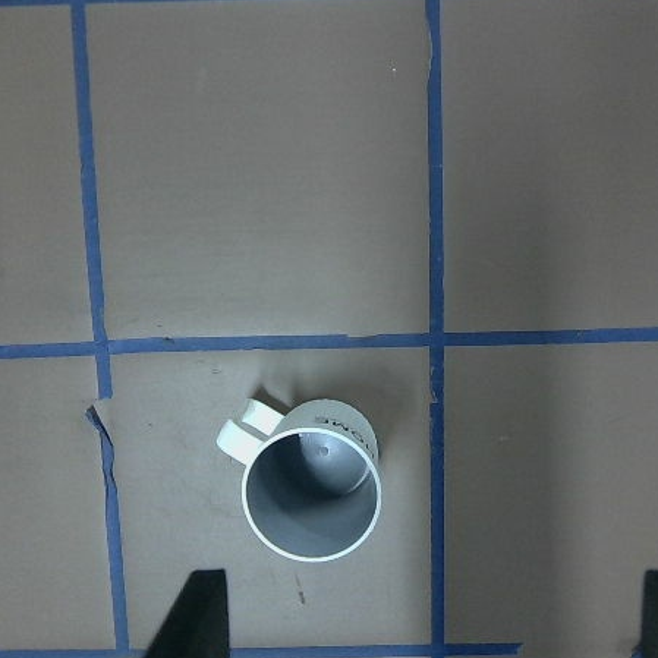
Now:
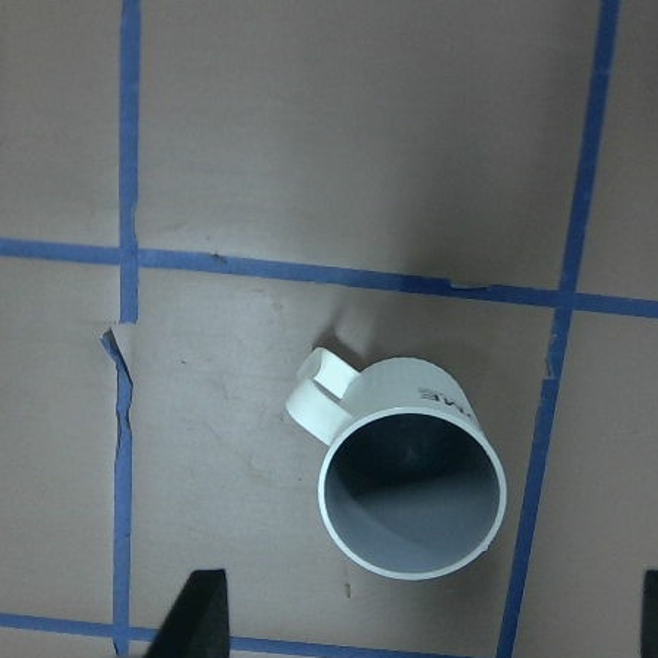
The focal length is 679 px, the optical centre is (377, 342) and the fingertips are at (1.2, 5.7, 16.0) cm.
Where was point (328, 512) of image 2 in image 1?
[253, 520]
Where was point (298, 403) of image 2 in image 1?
[225, 439]
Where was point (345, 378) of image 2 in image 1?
[272, 421]
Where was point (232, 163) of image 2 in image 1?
[171, 267]
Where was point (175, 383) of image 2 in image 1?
[145, 441]
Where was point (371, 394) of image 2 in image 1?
[281, 427]
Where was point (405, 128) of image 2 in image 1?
[296, 226]
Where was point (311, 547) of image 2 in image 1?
[267, 563]
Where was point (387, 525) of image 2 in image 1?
[308, 528]
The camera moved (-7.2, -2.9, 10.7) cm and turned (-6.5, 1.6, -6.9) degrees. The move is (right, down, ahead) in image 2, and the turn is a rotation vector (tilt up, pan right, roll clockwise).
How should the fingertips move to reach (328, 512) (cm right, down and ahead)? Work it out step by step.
In image 1: (253, 520)
Lens distortion: small
With the camera's turn undone = (253, 520) rotated by (6.5, -1.6, 6.9) degrees = (221, 424)
Shift in x = 221 - 328 = -107 px
Pixels from centre = 221 - 377 = -156 px
Depth = (focal length * move right - pixels from centre * move ahead) / shift = (679 * (-7.2) - (-156) * 10.7) / (-107) = (-4888.8 - (-1669.2)) / (-107) = -3219.6 / (-107) = 30.1 cm
Right of the camera = (x - centre x) * depth / focal length = (328 - 377) * 30.1 / 679 = -2.2 cm
Down from the camera = (y - centre y) * depth / focal length = (512 - 342) * 30.1 / 679 = 7.5 cm
Offset = (right, down, depth) - fingertips = (-2.2, 7.5, 30.1) - (1.2, 5.7, 16.0) = (-3.4, 1.8, 14.1) cm
Is that point where the fingertips would close? no
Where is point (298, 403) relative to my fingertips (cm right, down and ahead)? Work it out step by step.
In image 1: (225, 439)
Lens distortion: small
With the camera's turn undone = (225, 439) rotated by (6.5, -1.6, 6.9) degrees = (200, 342)
Shift in x = 200 - 298 = -98 px
Pixels from centre = 200 - 377 = -177 px
Depth = (focal length * move right - pixels from centre * move ahead) / shift = (679 * (-7.2) - (-177) * 10.7) / (-98) = (-4888.8 - (-1893.9)) / (-98) = -2994.9 / (-98) = 30.6 cm
Right of the camera = (x - centre x) * depth / focal length = (298 - 377) * 30.6 / 679 = -3.6 cm
Down from the camera = (y - centre y) * depth / focal length = (403 - 342) * 30.6 / 679 = 2.7 cm
Offset = (right, down, depth) - fingertips = (-3.6, 2.7, 30.6) - (1.2, 5.7, 16.0) = (-4.8, -3.0, 14.6) cm
Is that point where the fingertips would close? no
